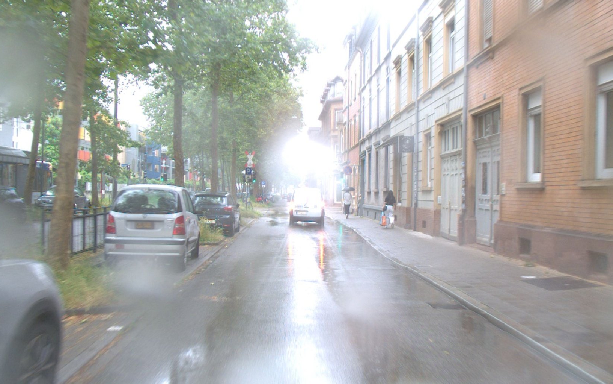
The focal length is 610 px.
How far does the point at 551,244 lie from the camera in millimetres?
11425

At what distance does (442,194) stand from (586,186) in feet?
33.0

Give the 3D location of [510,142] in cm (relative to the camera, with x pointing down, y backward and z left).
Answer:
(-107, -1379, -464)

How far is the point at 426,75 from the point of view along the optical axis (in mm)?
22191

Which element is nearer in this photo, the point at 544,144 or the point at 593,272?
the point at 593,272

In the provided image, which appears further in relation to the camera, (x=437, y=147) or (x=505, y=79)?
(x=437, y=147)

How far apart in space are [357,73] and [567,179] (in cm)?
3419

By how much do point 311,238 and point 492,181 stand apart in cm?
1504

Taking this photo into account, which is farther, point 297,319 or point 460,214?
point 460,214

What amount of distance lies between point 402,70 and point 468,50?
32.6 feet

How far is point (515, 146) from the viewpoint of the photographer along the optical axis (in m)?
13.5

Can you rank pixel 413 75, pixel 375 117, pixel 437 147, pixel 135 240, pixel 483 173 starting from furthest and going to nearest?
pixel 375 117, pixel 413 75, pixel 437 147, pixel 483 173, pixel 135 240

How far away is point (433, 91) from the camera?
2096 cm

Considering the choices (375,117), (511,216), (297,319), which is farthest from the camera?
(375,117)

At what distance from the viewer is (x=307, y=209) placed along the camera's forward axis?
1163 inches

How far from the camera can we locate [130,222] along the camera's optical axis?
11070mm

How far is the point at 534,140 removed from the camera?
1262cm

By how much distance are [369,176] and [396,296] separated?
28.3 m

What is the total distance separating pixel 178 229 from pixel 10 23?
4.30m

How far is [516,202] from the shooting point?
44.1 ft

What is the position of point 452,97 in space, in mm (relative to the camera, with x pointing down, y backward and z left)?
(-2737, -18488, -4455)

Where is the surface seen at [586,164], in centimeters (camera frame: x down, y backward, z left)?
(-43, -1025, -473)

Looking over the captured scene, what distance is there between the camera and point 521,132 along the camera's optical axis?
13142 mm
